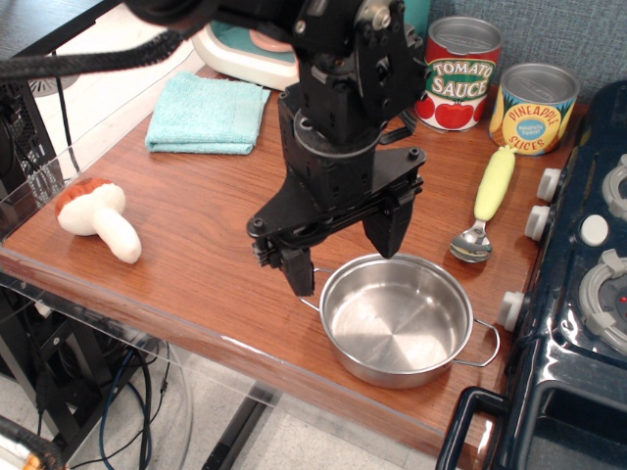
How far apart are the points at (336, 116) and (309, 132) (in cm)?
2.1
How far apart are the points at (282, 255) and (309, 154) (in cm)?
5.5
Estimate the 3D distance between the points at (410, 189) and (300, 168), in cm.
6.3
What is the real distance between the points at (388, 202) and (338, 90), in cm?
9.9
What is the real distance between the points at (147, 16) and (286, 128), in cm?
13.3
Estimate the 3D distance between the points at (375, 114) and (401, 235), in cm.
11.4
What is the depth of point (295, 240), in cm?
30.1
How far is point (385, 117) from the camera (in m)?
0.25
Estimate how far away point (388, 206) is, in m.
0.32
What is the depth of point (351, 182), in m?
0.28
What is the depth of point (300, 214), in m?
0.29
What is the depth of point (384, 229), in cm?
34.0
